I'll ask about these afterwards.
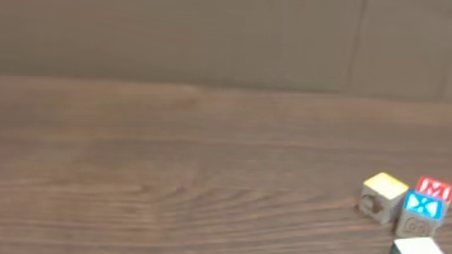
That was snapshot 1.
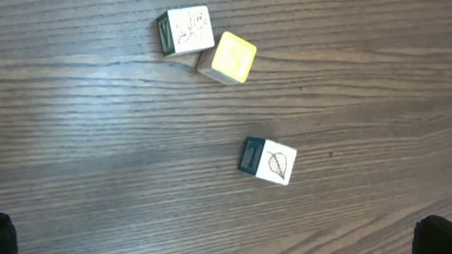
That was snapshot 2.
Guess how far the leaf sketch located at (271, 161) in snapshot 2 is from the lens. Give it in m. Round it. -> 0.30 meters
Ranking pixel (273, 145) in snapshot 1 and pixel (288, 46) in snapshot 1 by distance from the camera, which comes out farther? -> Pixel (288, 46) in snapshot 1
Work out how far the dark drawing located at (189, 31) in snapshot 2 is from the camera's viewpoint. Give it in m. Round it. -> 0.27 meters
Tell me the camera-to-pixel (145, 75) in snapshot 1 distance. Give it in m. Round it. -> 0.62 meters
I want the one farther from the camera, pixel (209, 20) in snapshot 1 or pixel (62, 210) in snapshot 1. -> Pixel (209, 20) in snapshot 1
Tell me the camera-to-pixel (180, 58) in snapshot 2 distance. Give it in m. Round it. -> 0.29 meters
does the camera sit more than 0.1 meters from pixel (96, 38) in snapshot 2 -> Yes
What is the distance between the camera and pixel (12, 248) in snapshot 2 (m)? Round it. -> 0.09 meters
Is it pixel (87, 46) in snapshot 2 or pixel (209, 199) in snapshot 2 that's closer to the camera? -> Pixel (87, 46) in snapshot 2
